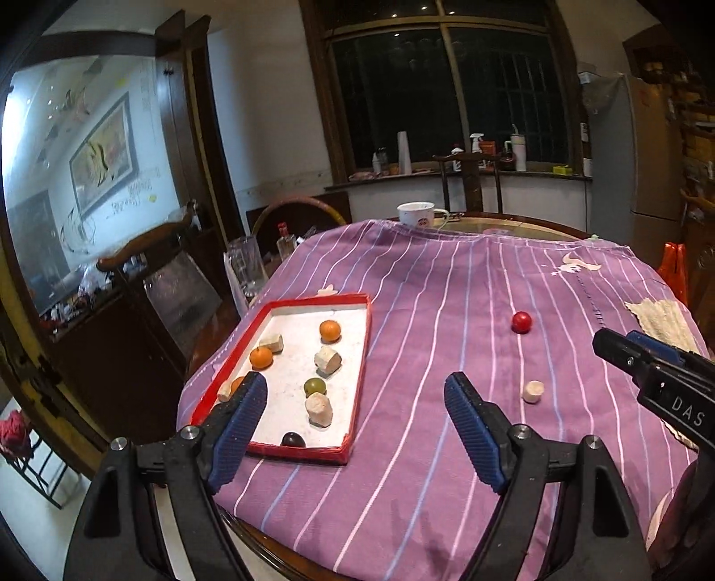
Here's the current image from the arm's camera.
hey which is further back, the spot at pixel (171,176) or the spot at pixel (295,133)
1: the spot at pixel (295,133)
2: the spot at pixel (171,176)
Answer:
1: the spot at pixel (295,133)
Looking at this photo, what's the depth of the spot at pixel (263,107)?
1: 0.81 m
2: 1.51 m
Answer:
2: 1.51 m
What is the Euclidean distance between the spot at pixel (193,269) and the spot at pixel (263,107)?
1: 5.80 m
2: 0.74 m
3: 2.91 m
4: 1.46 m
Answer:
4: 1.46 m
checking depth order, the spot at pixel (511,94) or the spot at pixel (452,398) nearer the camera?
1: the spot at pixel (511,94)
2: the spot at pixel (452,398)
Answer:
2: the spot at pixel (452,398)
